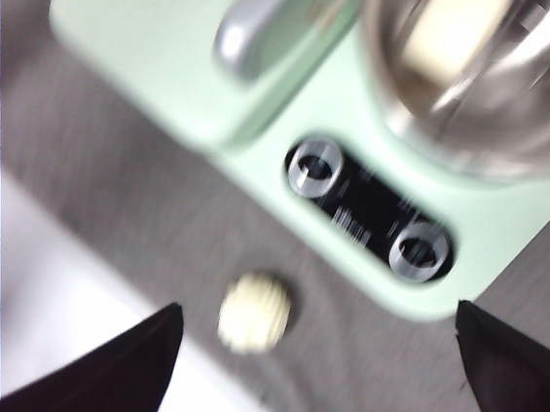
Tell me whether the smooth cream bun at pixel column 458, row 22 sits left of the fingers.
nope
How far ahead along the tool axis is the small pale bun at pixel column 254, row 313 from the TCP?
183 mm
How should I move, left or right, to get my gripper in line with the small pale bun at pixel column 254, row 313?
left
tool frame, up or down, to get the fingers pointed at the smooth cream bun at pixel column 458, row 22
up
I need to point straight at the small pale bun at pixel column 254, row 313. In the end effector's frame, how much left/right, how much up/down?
left by 50 mm / down by 124 mm
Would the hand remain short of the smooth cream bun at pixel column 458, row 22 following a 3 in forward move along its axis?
yep
